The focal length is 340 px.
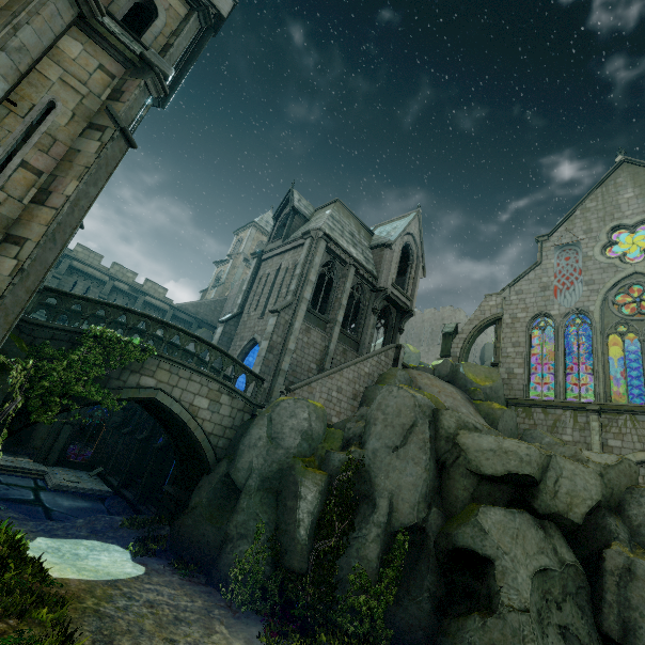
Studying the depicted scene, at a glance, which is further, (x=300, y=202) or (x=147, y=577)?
(x=300, y=202)

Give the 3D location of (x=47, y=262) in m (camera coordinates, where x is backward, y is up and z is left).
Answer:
(-7.80, 1.38, 6.25)

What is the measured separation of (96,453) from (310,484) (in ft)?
69.9

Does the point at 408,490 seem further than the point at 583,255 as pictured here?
No

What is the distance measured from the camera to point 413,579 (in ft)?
35.4

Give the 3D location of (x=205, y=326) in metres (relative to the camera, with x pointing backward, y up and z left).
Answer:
(-36.56, -0.37, 12.46)

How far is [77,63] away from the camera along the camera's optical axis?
8913 millimetres

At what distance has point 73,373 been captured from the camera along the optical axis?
10.6 meters

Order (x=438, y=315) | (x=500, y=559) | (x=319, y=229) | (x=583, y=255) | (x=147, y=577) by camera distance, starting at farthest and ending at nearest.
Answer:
(x=438, y=315), (x=583, y=255), (x=319, y=229), (x=147, y=577), (x=500, y=559)

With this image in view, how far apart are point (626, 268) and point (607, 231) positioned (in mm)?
3656

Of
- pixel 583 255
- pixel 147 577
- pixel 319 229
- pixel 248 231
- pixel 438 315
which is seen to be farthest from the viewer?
pixel 438 315

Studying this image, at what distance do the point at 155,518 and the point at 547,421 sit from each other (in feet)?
77.1

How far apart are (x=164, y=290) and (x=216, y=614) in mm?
29446

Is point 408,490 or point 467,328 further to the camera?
point 467,328

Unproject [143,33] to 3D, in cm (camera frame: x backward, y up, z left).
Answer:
(-1158, 984, 608)

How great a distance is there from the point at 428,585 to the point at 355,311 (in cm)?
2316

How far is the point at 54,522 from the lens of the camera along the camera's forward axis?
46.7 ft

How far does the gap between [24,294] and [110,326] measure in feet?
25.1

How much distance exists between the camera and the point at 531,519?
10.4m

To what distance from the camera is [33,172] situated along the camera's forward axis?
8089 millimetres

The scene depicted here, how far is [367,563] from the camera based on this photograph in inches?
434

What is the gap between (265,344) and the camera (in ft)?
65.3

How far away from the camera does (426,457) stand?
475 inches
